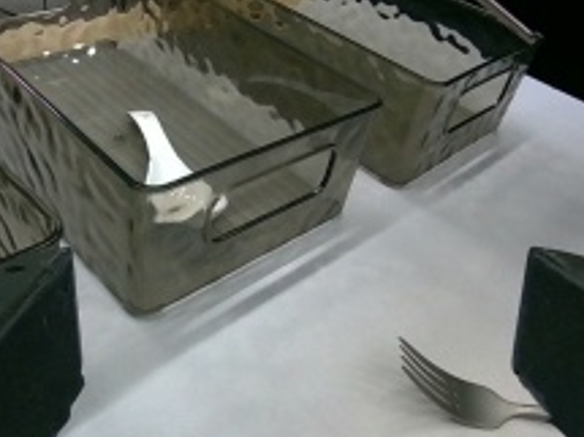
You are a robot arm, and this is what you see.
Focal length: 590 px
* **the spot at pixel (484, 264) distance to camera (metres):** 0.347
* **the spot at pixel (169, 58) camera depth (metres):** 0.430
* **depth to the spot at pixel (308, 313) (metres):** 0.290
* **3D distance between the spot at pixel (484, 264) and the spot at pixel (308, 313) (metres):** 0.119
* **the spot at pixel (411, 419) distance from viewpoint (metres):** 0.254
